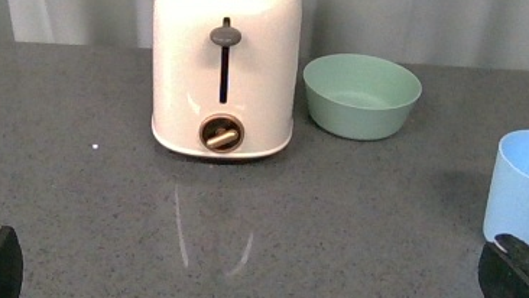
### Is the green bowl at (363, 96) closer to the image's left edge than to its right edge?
No.

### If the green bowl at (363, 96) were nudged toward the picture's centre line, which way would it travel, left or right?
Left.

